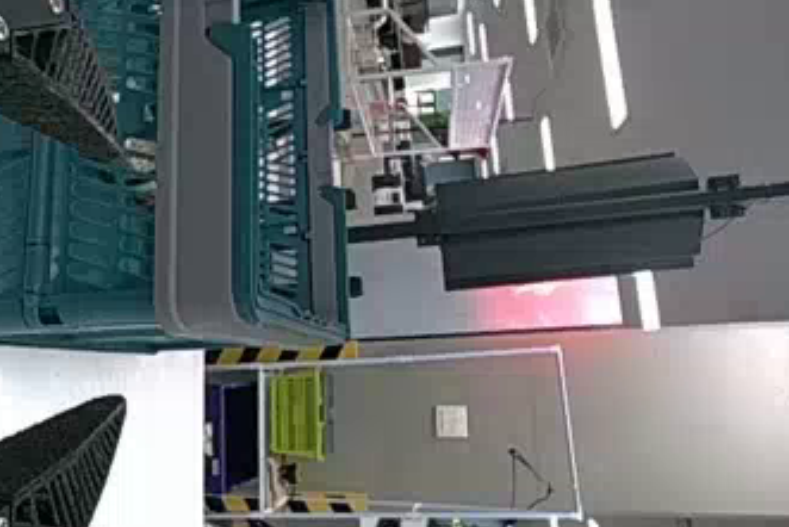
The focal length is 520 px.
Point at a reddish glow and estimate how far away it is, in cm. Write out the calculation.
Pixel: (568, 304)
Opposite edges: (478, 308), (618, 301)
Apparent size = √((618 − 478)² + (308 − 301)²) = 140 px
True size ≈ 58.4 cm
Depth = focal length × true size / apparent size = 520 × 58.4 / 140 = 216.9 cm
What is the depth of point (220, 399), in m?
1.930
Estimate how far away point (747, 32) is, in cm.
278.9
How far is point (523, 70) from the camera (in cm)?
517.9
